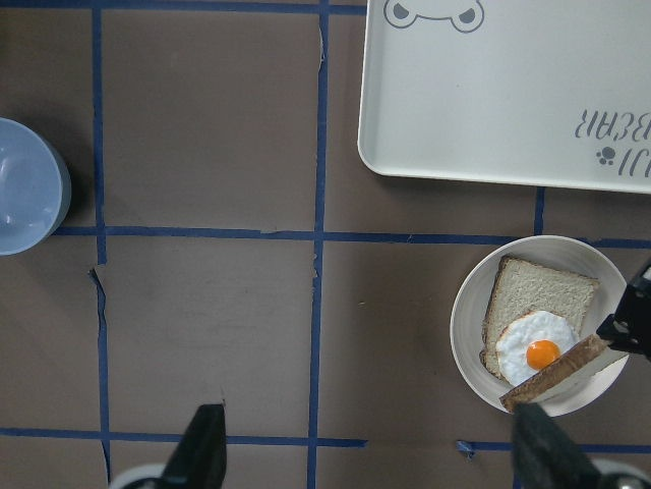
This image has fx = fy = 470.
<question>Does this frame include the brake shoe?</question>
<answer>No</answer>
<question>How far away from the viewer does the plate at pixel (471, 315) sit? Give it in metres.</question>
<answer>Its depth is about 0.517 metres.</answer>
